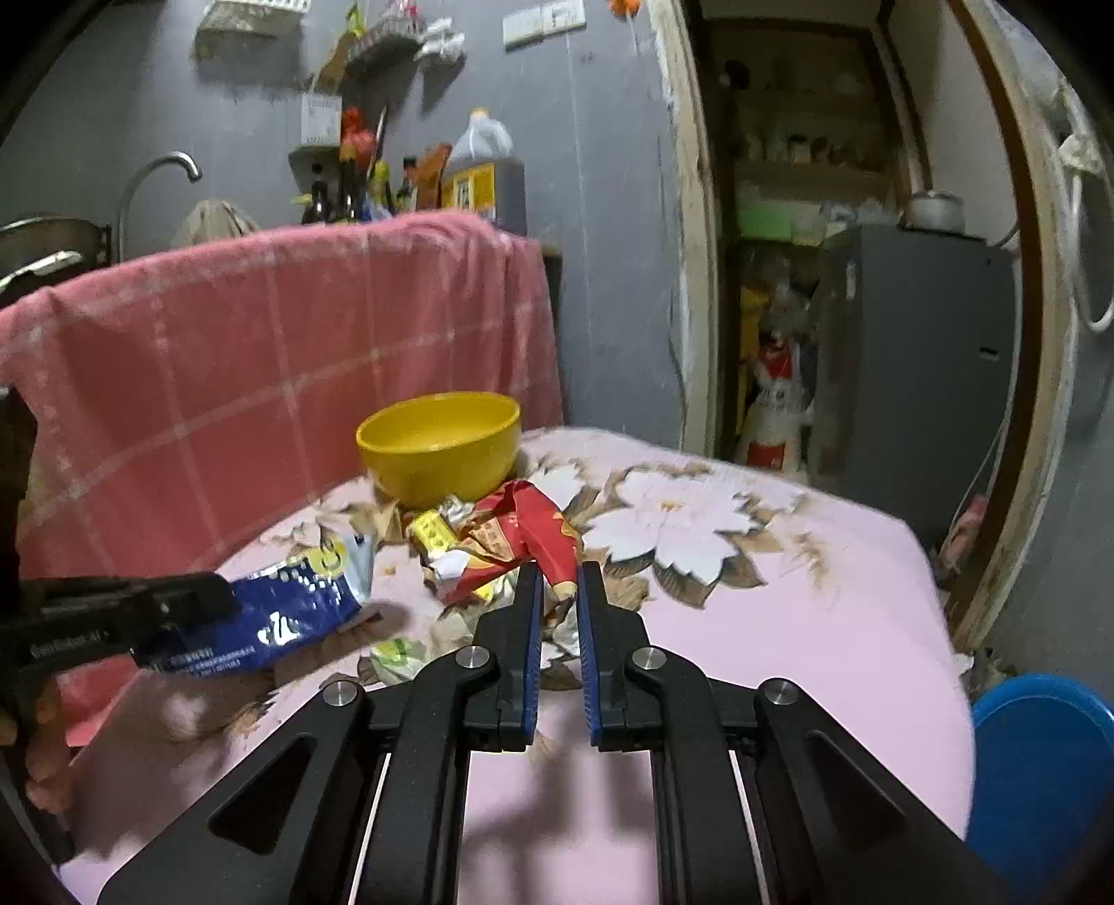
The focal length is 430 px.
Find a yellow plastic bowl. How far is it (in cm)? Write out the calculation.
Location: (470, 463)
Edges: (363, 461), (519, 438)
Span in pixels = sqrt((519 - 363)^2 + (461 - 438)^2) = 158 px
Physical span: about 12.1 cm
Distance from the camera = focal length * physical span / span in pixels = 430 * 12.1 / 158 = 32.9 cm
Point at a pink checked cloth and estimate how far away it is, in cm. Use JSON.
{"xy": [199, 390], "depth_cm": 22.9}
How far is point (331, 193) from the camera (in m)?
0.623
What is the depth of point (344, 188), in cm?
60.0
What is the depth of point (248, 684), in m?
0.154
